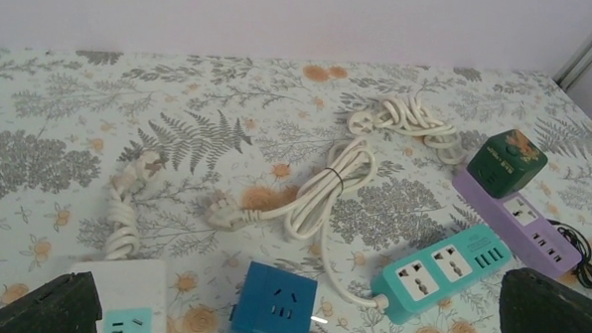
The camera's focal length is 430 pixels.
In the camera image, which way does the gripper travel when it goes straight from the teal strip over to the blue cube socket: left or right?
Left.

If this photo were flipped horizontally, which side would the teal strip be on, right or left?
Left.

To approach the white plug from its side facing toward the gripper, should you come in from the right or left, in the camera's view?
Right.

